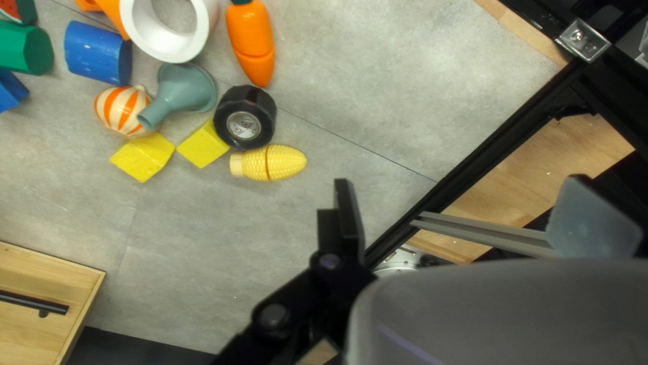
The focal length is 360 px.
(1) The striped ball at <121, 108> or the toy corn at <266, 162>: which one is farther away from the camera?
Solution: the toy corn
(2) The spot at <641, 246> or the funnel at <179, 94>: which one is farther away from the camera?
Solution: the funnel at <179, 94>
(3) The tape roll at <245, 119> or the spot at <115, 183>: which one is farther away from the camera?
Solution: the spot at <115, 183>
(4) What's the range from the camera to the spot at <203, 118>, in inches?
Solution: 14.5 inches
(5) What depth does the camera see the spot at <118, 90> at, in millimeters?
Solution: 319 millimeters
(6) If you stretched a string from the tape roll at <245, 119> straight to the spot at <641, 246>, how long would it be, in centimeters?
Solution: 28.9 centimeters
